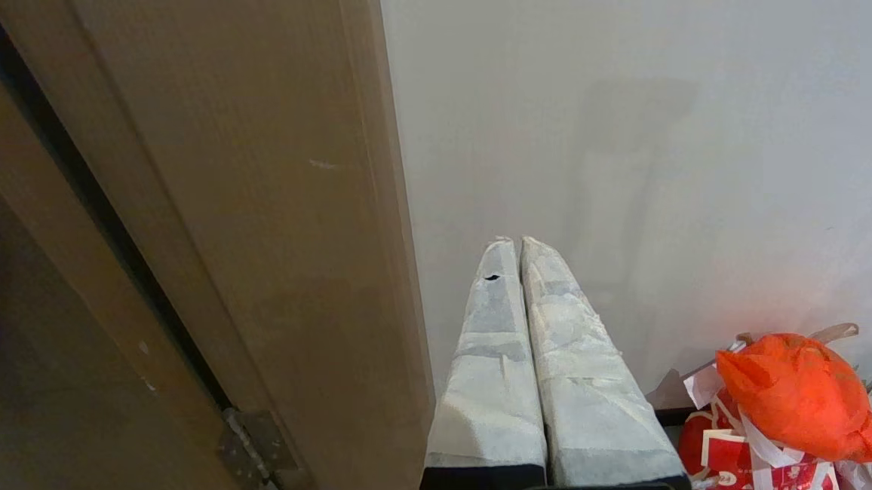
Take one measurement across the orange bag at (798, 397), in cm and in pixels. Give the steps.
Actual span ≈ 19.1 cm
Edge pixels: (784, 333), (811, 454)
Span in pixels = √((811 - 784)² + (454 - 333)²) = 124 px
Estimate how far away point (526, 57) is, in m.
0.517
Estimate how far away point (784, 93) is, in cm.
56.1
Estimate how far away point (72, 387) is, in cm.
49.2
